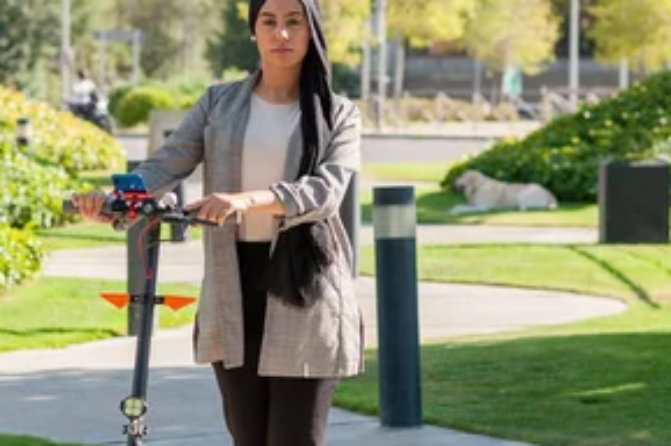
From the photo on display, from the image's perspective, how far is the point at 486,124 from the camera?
234ft

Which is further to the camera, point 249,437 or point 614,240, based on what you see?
point 614,240

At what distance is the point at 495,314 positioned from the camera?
620 inches

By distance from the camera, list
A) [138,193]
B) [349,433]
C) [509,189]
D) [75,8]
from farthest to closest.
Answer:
[75,8] → [509,189] → [349,433] → [138,193]

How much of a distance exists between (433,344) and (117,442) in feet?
13.6

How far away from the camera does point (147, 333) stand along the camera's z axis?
576cm

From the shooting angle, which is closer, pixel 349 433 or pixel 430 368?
pixel 349 433

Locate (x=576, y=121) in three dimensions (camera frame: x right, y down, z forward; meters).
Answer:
(3.02, -1.26, 29.80)

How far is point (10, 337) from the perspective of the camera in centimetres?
1390

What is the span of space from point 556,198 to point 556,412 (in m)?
17.5

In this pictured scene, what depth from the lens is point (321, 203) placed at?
19.0ft

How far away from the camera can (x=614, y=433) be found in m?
10.2

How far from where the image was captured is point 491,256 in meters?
20.2

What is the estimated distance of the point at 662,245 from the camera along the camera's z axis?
21418mm

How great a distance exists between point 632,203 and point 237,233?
15801mm

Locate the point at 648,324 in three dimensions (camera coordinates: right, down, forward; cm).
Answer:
(192, 62, 1461)

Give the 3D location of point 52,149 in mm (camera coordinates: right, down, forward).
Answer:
(-3800, -983, 31599)

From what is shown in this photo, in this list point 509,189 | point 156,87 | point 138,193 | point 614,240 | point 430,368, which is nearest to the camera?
point 138,193

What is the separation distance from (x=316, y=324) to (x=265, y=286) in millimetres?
160

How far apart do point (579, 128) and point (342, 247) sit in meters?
23.7

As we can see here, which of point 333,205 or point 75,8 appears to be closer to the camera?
point 333,205

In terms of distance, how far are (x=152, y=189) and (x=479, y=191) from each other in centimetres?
2199

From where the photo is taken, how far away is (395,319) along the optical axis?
10165 millimetres
